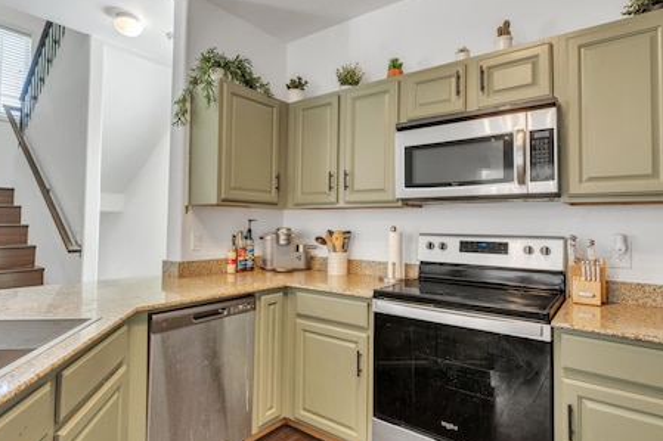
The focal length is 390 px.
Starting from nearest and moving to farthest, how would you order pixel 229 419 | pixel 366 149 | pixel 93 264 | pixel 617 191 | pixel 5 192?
pixel 617 191 → pixel 229 419 → pixel 366 149 → pixel 93 264 → pixel 5 192

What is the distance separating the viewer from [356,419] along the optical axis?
7.03 feet

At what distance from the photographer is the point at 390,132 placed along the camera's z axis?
7.77 feet

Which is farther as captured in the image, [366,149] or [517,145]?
[366,149]

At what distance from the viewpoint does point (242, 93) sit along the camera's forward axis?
8.23 ft

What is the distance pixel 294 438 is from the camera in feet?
7.81

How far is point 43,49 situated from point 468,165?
4.93m

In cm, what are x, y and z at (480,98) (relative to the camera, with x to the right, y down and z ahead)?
(77, -64, 206)

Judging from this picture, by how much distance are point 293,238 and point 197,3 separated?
1.76 m

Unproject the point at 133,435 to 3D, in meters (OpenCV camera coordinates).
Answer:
(-0.87, 0.94, 1.70)

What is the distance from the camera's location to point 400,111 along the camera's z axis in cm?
233

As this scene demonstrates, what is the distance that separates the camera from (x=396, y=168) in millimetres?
2299

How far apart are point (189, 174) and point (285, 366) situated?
1.37 meters

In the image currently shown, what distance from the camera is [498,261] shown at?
2200mm

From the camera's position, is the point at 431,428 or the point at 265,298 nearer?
the point at 431,428

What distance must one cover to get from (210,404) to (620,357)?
5.89ft

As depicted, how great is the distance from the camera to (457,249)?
92.2 inches

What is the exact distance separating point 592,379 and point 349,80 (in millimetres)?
2076

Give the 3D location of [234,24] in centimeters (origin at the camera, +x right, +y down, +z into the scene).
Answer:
(-74, -147, 285)

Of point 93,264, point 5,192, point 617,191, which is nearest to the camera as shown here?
point 617,191

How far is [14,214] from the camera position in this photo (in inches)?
166

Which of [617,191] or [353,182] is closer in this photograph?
[617,191]

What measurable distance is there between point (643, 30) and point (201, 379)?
254cm
